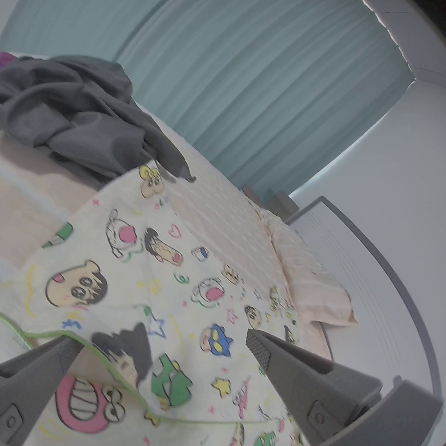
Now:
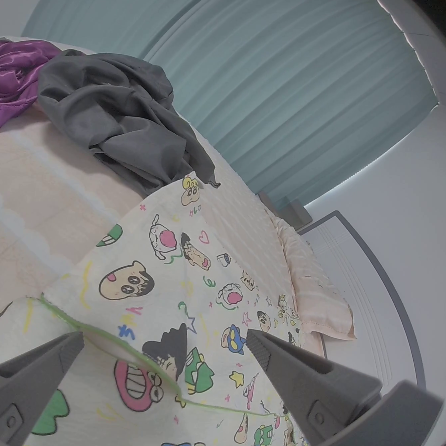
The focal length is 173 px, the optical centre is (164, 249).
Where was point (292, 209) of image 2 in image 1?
[277, 200]
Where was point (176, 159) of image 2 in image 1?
[133, 150]
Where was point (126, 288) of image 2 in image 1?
[77, 290]
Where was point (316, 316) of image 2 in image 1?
[313, 305]
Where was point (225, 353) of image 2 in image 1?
[206, 357]
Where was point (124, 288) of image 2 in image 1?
[74, 290]
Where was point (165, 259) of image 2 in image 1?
[122, 256]
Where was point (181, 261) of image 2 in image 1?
[143, 257]
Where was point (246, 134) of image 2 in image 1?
[223, 129]
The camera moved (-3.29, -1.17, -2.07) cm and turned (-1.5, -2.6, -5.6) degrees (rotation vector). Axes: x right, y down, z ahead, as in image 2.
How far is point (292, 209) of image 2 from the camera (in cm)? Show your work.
In image 1: (277, 200)
Lens distortion: too large to triangulate
Depth by eye ≈ 127.5 cm
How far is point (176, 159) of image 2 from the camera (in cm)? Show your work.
In image 1: (133, 150)
Lens distortion: too large to triangulate
Depth by eye ≈ 21.6 cm
